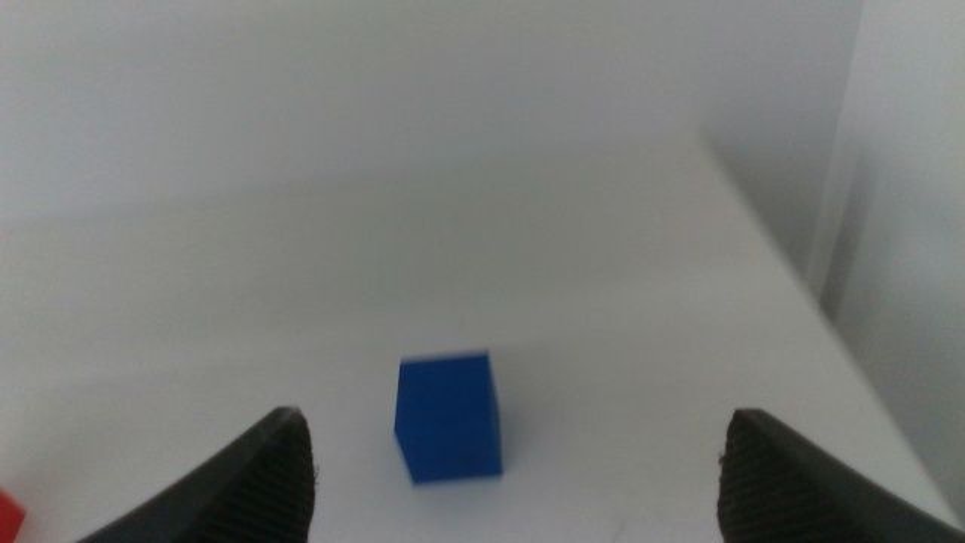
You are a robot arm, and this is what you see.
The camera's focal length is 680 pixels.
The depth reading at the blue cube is thirty-five centimetres.
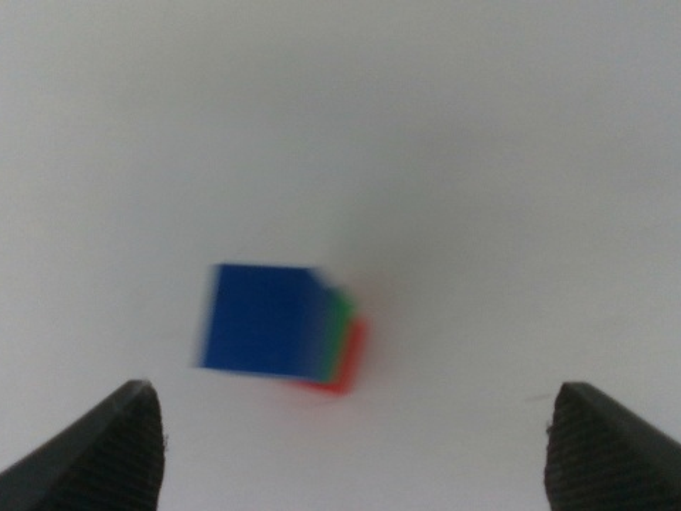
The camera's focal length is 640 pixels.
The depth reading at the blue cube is thirty centimetres.
